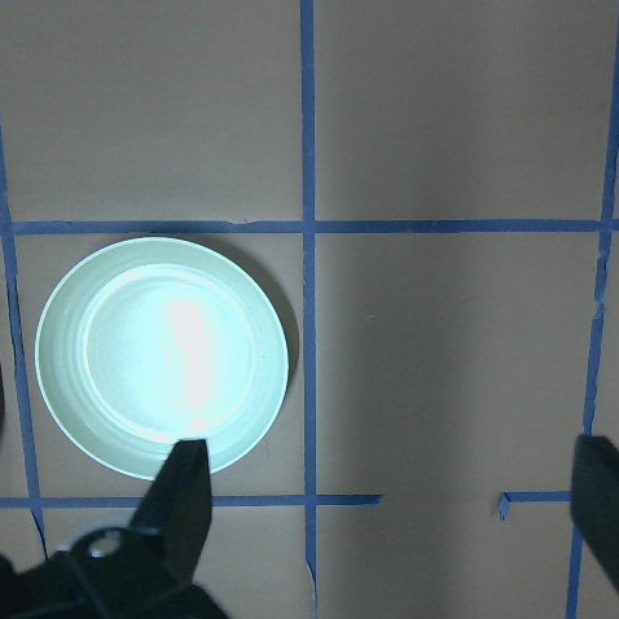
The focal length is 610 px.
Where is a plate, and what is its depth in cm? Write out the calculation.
Position in the image: (161, 342)
Endpoints: (36, 371), (286, 341)
Size in pixels = √((286 - 36)² + (371 - 341)²) = 252 px
True size ≈ 19.9 cm
Distance = focal length · true size / size in pixels = 610 · 19.9 / 252 = 48.2 cm
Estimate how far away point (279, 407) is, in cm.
49.2
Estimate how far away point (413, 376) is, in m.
0.51
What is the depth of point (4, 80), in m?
0.46
